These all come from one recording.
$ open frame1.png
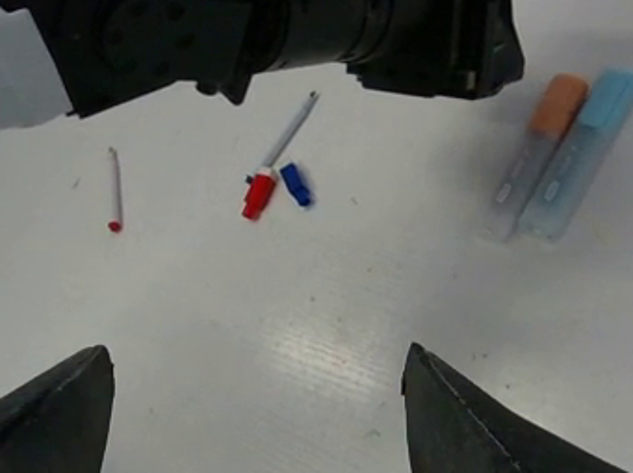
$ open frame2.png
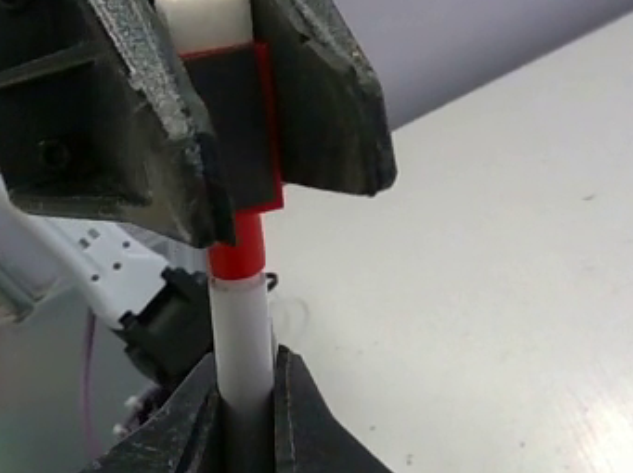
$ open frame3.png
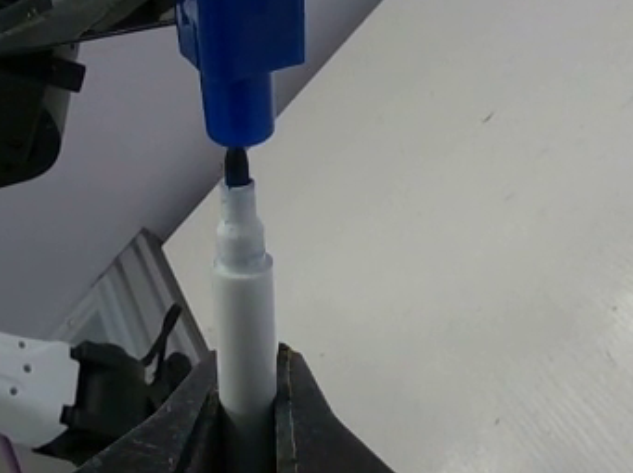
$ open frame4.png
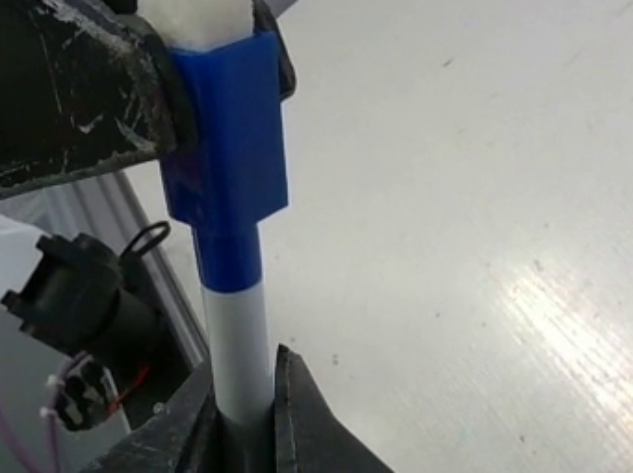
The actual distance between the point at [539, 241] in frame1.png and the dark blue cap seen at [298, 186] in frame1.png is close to 17 centimetres.
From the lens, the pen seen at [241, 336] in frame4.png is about 10 centimetres away.
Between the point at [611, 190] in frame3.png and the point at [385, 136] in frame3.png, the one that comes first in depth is the point at [611, 190] in frame3.png.
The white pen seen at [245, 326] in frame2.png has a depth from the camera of 11 centimetres.
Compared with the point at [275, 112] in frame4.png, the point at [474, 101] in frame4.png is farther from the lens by 52 centimetres.
